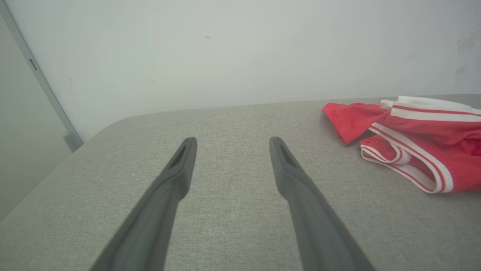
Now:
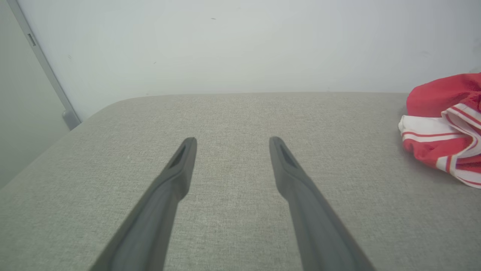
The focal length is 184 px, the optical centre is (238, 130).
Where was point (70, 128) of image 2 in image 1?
[72, 149]
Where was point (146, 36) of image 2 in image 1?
[144, 56]
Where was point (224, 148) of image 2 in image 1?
[225, 161]
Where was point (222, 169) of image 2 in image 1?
[223, 181]
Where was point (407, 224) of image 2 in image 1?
[401, 224]
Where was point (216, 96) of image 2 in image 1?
[214, 110]
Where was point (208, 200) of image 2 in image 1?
[212, 213]
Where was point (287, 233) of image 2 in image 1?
[289, 240]
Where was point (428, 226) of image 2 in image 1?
[421, 224]
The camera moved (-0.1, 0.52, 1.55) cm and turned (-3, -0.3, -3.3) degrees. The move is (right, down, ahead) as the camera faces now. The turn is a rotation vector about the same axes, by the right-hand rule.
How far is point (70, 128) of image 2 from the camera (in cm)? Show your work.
In image 1: (72, 149)
Lens distortion: too large to triangulate
Depth by eye ≈ 72.4 cm
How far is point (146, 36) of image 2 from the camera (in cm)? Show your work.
In image 1: (144, 56)
Lens distortion: small
Without the rotation = (144, 56) rotated by (3, 0.3, 3.3) degrees = (148, 39)
Disparity in y = 39 - 36 = 3 px, too small to triangulate
Depth by eye ≈ 56.3 cm
